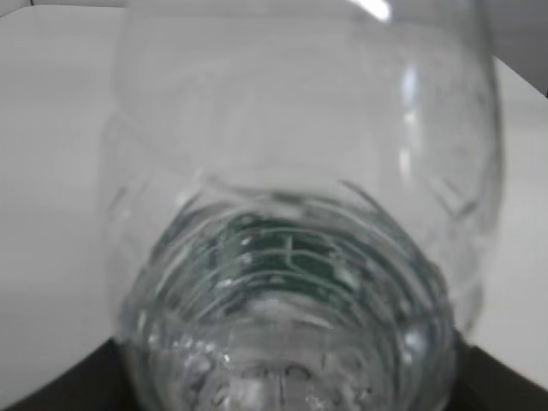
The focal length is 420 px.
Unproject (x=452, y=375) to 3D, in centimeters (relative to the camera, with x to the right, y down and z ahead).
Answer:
(3.2, 3.3, 7.7)

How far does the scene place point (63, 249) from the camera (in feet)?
0.718

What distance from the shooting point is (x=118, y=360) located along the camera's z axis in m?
0.080

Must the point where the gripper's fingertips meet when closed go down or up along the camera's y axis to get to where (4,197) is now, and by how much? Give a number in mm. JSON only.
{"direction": "up", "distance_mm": 32}

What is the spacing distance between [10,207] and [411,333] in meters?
0.235

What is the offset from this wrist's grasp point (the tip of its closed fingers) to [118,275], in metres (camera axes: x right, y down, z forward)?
(-0.081, 0.007, 0.093)

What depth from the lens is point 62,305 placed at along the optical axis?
0.192 meters

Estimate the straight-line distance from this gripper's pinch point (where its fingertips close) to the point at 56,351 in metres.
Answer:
0.112

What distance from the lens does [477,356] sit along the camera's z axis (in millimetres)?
82

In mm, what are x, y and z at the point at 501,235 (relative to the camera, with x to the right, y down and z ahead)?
(124, 24, 232)

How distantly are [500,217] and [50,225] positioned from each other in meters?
0.252

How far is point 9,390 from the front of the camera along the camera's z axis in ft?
0.530

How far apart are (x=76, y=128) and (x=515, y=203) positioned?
11.84 inches

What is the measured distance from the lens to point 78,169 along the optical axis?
0.896ft

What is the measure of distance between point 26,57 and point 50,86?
0.260ft

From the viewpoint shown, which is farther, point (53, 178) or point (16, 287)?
point (53, 178)

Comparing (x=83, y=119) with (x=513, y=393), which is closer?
(x=513, y=393)

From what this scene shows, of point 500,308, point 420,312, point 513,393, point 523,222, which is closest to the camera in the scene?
point 513,393

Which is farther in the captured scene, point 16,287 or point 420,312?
point 16,287

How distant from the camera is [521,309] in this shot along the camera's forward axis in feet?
0.636

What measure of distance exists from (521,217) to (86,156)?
27.5cm

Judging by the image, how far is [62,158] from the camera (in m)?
0.282

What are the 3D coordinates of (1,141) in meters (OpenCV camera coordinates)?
(-0.191, -0.034, 0.297)

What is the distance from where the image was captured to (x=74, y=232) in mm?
229

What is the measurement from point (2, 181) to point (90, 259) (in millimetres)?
96

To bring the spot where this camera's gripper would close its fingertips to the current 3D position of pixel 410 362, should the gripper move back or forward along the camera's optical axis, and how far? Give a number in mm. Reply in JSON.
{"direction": "back", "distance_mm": 24}

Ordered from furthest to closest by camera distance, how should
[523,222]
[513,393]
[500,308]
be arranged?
[523,222]
[500,308]
[513,393]
